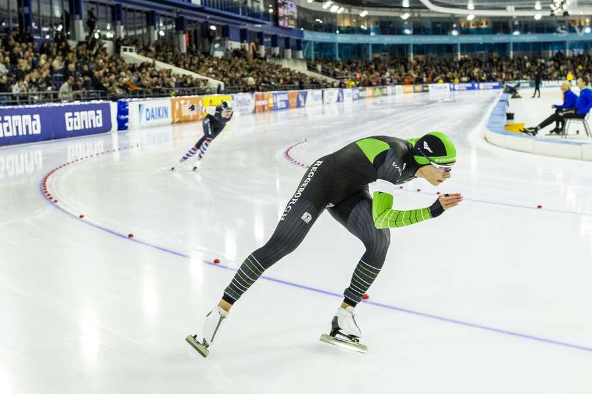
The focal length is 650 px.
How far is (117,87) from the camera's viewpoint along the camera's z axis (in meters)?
19.3

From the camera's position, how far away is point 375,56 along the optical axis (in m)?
67.3

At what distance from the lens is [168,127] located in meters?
20.2

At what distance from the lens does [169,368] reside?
3.18 metres

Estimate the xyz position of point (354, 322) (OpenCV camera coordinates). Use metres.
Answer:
(0.31, 0.67, 3.49)

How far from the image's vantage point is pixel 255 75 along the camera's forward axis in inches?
1382

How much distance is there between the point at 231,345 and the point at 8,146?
12542 mm

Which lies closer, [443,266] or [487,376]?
[487,376]

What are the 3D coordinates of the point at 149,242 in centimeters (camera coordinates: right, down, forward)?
(-131, 41, 578)

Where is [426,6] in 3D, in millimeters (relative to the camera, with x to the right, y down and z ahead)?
(12115, -17730, 60094)

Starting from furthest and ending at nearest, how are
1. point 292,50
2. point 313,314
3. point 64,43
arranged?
point 292,50 > point 64,43 > point 313,314

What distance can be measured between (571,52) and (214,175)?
7097 cm

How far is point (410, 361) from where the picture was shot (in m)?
3.21

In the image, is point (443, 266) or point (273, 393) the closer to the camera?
point (273, 393)

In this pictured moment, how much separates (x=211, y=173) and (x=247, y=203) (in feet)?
9.39

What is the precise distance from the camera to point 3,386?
294 cm

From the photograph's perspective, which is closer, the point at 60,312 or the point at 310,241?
the point at 60,312

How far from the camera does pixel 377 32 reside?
68.2m

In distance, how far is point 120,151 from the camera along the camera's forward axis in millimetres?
13414

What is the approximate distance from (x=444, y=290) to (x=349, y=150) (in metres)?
1.48

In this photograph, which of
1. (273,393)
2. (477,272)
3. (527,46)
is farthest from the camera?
(527,46)

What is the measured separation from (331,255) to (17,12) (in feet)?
77.2

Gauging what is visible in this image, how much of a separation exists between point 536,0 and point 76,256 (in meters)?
60.4
